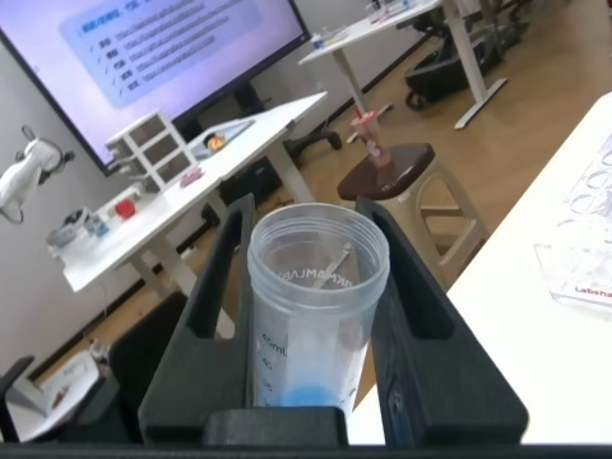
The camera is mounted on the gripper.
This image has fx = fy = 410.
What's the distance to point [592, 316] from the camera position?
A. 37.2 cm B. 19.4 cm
A
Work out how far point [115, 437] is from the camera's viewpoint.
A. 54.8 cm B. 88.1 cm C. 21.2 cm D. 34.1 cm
B
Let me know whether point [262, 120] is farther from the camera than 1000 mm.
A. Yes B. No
A
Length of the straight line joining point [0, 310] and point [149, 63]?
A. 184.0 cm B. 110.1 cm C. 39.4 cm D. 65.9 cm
A
